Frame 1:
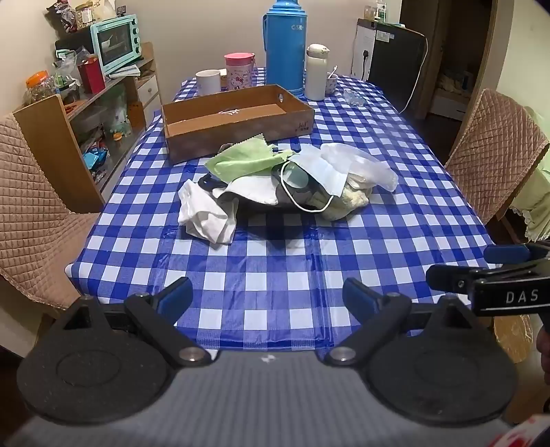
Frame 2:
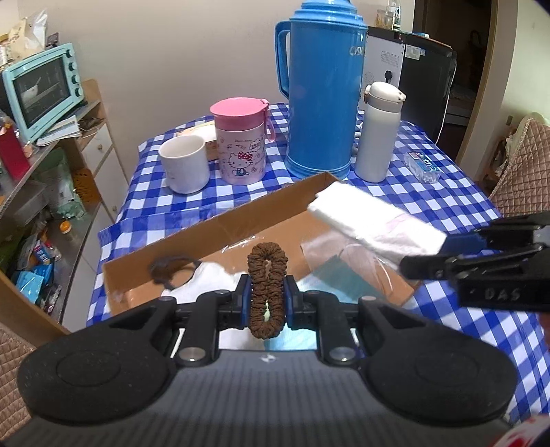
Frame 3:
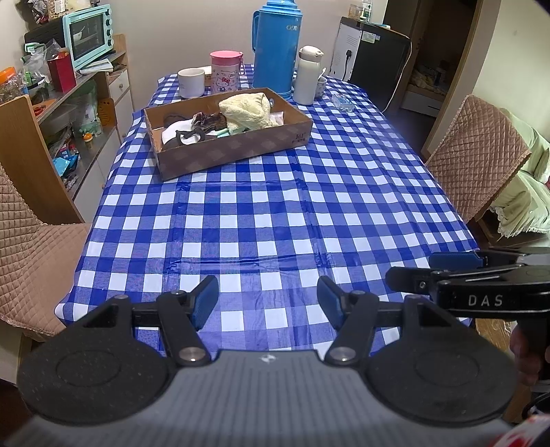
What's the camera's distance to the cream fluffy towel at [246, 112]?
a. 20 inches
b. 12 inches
a. 20 inches
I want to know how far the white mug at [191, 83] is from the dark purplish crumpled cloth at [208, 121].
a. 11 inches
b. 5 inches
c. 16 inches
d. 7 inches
a. 11 inches
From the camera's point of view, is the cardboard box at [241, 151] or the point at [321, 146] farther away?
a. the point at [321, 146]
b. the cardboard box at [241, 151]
a. the point at [321, 146]
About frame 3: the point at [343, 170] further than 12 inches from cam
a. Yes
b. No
a. Yes
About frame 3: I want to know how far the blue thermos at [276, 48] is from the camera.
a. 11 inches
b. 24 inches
b. 24 inches
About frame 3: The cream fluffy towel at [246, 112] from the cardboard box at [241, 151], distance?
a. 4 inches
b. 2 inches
a. 4 inches
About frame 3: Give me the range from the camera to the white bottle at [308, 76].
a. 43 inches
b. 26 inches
b. 26 inches
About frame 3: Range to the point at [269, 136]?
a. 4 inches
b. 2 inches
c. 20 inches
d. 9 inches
c. 20 inches
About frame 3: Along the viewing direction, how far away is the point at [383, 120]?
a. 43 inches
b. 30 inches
b. 30 inches
